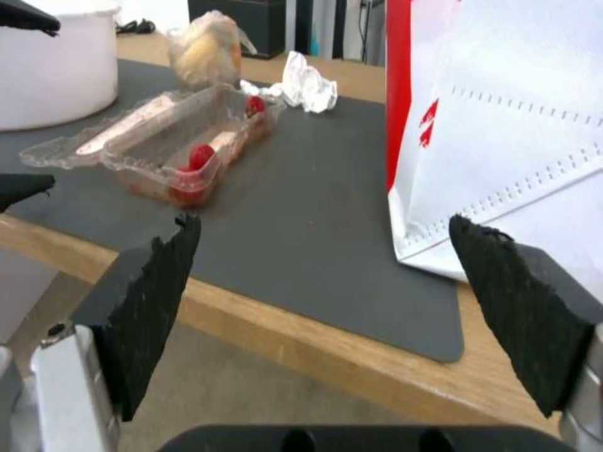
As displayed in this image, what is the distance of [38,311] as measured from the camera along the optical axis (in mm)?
1218

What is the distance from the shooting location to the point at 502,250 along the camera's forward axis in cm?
9.5

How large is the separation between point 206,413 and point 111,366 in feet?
3.533

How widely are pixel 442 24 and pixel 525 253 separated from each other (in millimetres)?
128

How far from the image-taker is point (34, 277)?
122.4 centimetres

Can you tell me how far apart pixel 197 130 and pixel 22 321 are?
1.315 m

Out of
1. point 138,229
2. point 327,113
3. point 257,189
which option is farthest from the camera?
point 327,113

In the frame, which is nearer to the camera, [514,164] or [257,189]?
[514,164]

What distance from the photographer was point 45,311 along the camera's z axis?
122.1cm

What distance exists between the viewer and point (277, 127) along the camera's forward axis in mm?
400

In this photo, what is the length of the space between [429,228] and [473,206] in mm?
30

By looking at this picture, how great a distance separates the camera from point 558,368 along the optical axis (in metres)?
0.077

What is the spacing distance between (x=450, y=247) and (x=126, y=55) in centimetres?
72.8

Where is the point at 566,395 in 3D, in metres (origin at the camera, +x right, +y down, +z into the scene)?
(0.067, 0.033, 0.077)

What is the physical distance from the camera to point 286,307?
0.195 m

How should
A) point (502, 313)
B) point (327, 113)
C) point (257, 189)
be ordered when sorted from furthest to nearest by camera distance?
point (327, 113), point (257, 189), point (502, 313)

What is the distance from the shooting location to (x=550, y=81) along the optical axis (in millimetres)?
158

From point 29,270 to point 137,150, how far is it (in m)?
1.300

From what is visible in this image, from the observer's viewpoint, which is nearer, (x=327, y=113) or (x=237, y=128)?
(x=237, y=128)

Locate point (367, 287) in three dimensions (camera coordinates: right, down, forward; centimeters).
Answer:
(4.5, 3.2, 21.1)

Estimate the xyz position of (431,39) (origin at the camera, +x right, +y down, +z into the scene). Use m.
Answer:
(0.078, -0.085, 0.185)

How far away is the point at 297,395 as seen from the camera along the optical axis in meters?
1.073
